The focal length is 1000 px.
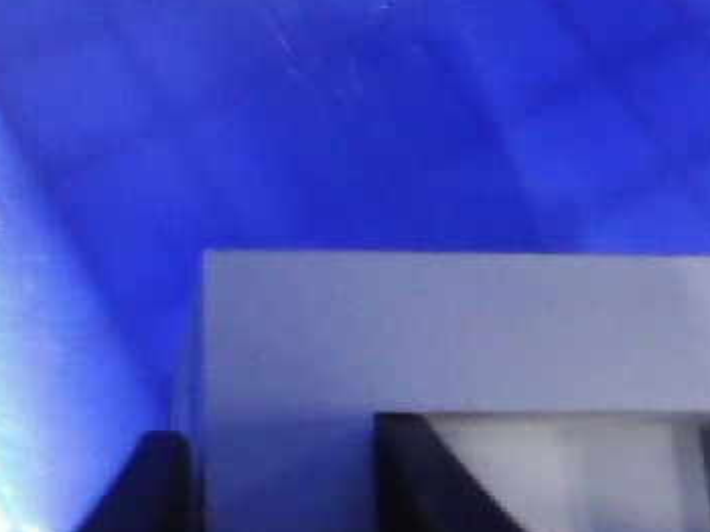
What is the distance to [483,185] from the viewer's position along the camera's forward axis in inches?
8.81

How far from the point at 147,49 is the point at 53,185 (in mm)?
38

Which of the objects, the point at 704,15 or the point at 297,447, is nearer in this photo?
the point at 297,447

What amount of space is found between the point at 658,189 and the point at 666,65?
0.103 ft

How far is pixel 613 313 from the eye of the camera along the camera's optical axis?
125mm

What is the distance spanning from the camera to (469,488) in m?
0.10

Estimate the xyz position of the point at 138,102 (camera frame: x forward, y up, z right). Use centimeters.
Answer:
(21.1, 3.5, -4.6)

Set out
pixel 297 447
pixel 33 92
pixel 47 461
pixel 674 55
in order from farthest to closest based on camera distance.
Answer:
pixel 674 55 → pixel 33 92 → pixel 47 461 → pixel 297 447

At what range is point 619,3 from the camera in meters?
0.24

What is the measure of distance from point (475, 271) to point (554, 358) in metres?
0.01

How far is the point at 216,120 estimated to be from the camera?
21.5cm

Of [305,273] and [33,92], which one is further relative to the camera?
[33,92]

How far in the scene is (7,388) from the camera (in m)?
0.19

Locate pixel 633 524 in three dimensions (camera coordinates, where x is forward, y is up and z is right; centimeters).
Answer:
(12.5, -3.1, 3.3)

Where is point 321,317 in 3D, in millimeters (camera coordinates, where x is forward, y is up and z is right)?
(118, -6, -4)

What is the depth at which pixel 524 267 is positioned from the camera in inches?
4.88

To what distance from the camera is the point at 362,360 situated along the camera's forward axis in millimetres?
117

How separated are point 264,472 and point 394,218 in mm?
112

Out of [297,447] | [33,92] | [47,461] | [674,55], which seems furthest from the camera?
[674,55]

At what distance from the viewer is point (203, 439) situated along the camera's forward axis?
112 mm

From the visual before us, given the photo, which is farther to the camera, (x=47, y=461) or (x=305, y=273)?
(x=47, y=461)

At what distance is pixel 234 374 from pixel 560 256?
0.140 ft

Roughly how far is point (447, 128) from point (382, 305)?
0.376 ft
